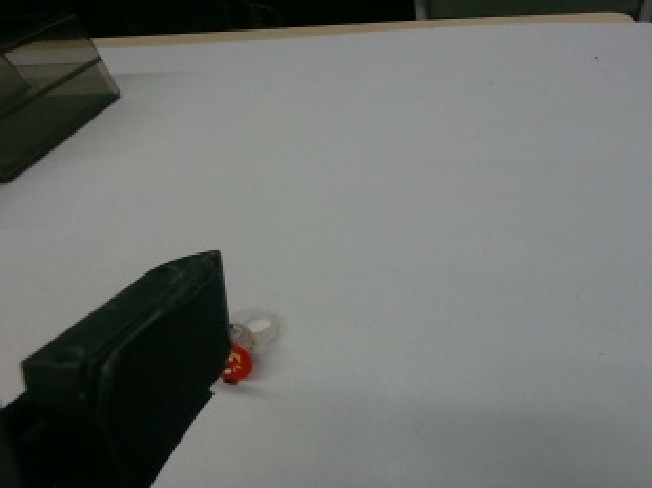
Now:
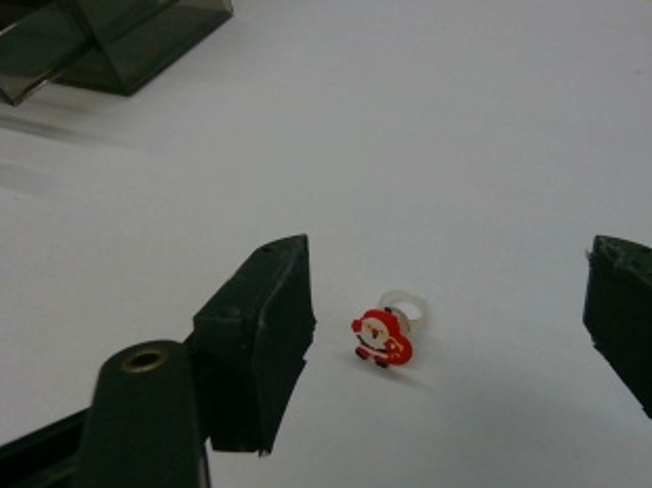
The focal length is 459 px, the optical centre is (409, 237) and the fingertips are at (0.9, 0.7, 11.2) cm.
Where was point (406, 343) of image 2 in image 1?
[244, 354]
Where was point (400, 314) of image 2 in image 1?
[242, 328]
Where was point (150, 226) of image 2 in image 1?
[13, 297]
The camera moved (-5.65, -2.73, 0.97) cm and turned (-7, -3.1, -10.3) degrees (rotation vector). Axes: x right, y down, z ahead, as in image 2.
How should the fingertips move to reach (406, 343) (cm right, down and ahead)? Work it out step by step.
Same point in image 1: (244, 354)
Lens distortion: small
With the camera's turn undone = (244, 354) rotated by (7, 3.1, 10.3) degrees = (262, 267)
Parallax in x = 262 − 406 = -144 px
Pixels from centre = 262 − 409 = -147 px
Depth = (focal length × move right − pixels from centre × move ahead) ÷ parallax = (459 × (-5.65) − (-147) × 0.97) ÷ (-144) = (-2593.35 − (-142.59)) ÷ (-144) = -2450.76 ÷ (-144) = 17.0 cm
Right of the camera = (x − centre x) × depth ÷ focal length = (406 − 409) × 17.0 ÷ 459 = -0.1 cm
Down from the camera = (y − centre y) × depth ÷ focal length = (343 − 237) × 17.0 ÷ 459 = 3.9 cm
From the fingertips = (right, down, depth) − fingertips = (-0.1, 3.9, 17.0) − (0.9, 0.7, 11.2) = (-1.0, 3.2, 5.8) cm
Is that point where the fingertips would close? no
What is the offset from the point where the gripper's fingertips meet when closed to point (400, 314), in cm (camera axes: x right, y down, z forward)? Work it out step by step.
Same point in image 1: (242, 328)
Lens distortion: small
With the camera's turn undone = (242, 328) rotated by (7, 3.1, 10.3) degrees = (263, 242)
Parallax in x = 263 − 400 = -137 px
Pixels from centre = 263 − 409 = -146 px
Depth = (focal length × move right − pixels from centre × move ahead) ÷ parallax = (459 × (-5.65) − (-146) × 0.97) ÷ (-137) = (-2593.35 − (-141.62)) ÷ (-137) = -2451.73 ÷ (-137) = 17.9 cm
Right of the camera = (x − centre x) × depth ÷ focal length = (400 − 409) × 17.9 ÷ 459 = -0.4 cm
Down from the camera = (y − centre y) × depth ÷ focal length = (314 − 237) × 17.9 ÷ 459 = 3.0 cm
From the fingertips = (right, down, depth) − fingertips = (-0.4, 3.0, 17.9) − (0.9, 0.7, 11.2) = (-1.3, 2.3, 6.7) cm
Is that point where the fingertips would close? no
